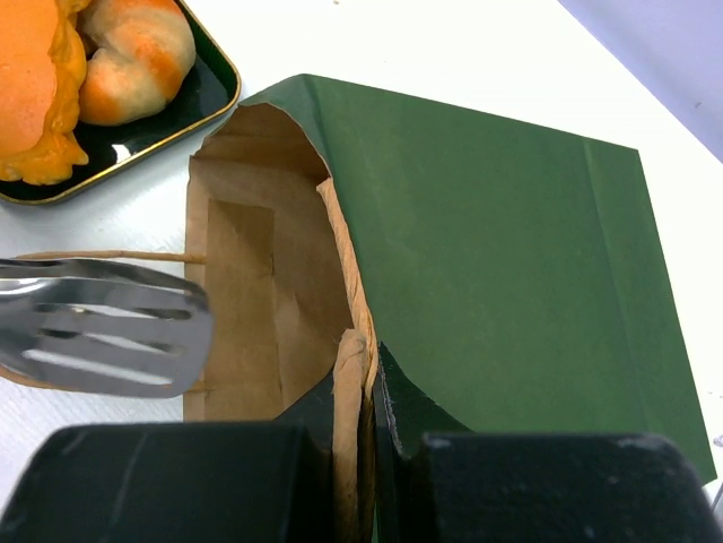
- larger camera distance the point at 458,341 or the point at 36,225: the point at 36,225
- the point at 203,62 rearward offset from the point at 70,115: 0.07 m
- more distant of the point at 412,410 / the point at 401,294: the point at 401,294
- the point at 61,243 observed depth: 0.30 m
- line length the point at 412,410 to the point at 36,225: 0.32 m
